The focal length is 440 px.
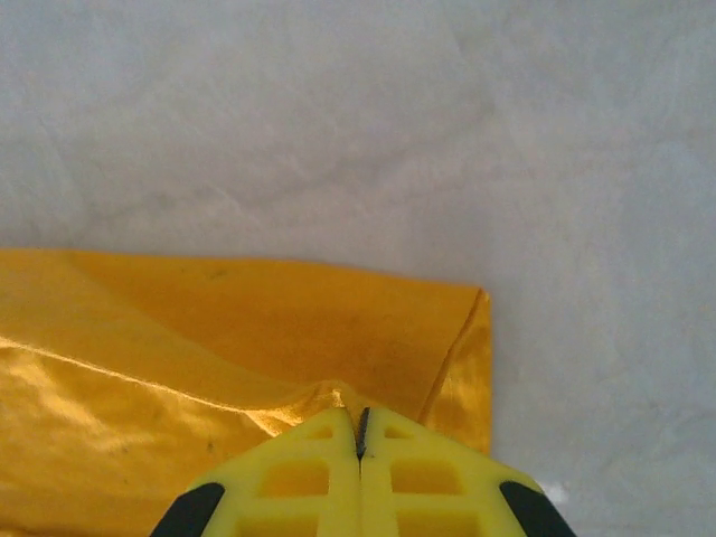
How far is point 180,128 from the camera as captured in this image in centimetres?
16.0

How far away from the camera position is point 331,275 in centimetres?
15.4

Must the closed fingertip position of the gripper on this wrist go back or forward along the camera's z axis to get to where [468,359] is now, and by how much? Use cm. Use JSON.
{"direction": "forward", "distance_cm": 5.2}

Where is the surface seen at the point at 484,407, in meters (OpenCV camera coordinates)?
(0.045, 0.047, 0.148)

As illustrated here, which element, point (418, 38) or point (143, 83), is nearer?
point (418, 38)

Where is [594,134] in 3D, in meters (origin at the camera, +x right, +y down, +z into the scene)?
(0.074, -0.042, 0.134)

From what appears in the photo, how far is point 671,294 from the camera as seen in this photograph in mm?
135

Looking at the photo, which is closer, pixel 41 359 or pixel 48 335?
pixel 48 335

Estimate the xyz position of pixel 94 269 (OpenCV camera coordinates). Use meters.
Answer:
(-0.101, 0.000, 0.171)

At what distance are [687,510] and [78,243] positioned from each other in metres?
0.238

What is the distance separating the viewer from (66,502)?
19.0 cm

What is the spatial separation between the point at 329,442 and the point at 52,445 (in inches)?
6.80

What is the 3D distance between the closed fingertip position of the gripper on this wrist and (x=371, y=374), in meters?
0.058

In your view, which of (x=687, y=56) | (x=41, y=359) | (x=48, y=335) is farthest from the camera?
(x=41, y=359)

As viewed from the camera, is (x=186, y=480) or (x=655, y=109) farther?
(x=186, y=480)

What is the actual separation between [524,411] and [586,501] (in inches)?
1.47

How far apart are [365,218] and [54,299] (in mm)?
123

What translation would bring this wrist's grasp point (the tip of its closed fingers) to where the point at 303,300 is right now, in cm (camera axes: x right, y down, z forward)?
(-1.9, -2.4, 6.3)

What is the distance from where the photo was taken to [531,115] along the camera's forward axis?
0.448 feet

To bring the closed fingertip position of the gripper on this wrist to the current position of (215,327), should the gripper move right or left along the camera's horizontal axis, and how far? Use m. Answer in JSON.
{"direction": "left", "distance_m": 0.052}

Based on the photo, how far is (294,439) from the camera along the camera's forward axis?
0.252 ft

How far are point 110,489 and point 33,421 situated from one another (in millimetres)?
44

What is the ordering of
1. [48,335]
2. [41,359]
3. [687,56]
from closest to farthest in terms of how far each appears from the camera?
[687,56] < [48,335] < [41,359]

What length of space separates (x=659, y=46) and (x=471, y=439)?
134 mm

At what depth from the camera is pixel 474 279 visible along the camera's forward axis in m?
0.146

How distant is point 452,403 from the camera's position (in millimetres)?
146

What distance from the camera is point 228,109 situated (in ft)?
0.512
